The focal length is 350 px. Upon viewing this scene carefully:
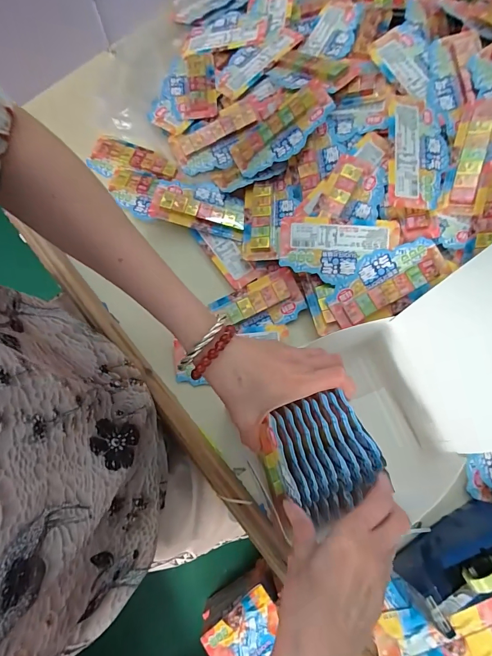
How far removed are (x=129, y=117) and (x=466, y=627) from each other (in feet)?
2.564

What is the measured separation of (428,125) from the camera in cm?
44.1

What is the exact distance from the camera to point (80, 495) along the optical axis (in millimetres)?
283

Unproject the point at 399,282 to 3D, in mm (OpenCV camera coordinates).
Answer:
(186, -53, 413)

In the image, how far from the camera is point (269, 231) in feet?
1.577

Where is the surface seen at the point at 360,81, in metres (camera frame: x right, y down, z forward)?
(0.152, -0.319, 0.474)

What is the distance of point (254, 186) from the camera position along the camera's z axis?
19.87 inches

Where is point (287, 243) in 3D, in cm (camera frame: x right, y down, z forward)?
(5.3, -10.2, 43.8)

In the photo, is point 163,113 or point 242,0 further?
point 242,0

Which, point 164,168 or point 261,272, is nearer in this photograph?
point 261,272

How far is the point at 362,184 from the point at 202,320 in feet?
1.004

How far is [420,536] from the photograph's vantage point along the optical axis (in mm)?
369

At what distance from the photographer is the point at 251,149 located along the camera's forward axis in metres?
0.510

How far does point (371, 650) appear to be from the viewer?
0.337 meters

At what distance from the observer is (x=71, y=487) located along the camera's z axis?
0.277 meters

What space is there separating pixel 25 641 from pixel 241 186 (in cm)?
52.7

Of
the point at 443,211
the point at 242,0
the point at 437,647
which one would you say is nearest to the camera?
the point at 437,647

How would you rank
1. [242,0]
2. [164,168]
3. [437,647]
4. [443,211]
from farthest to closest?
[242,0] > [164,168] > [443,211] > [437,647]

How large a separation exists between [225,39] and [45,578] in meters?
0.737

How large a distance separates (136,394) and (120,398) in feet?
0.057

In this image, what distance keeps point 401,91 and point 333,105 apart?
3.37 inches

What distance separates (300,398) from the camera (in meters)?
0.298
